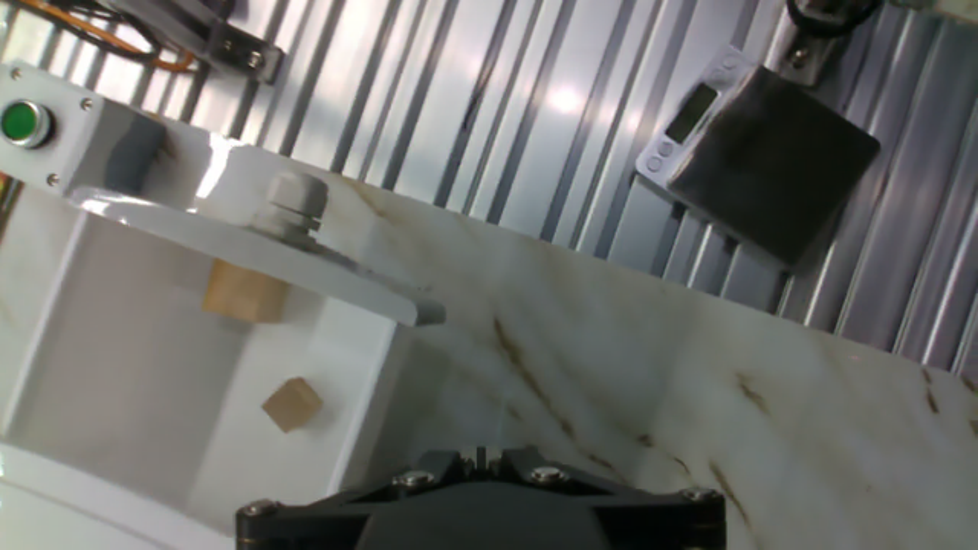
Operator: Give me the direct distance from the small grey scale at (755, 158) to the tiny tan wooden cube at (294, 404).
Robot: It's about 0.329m.
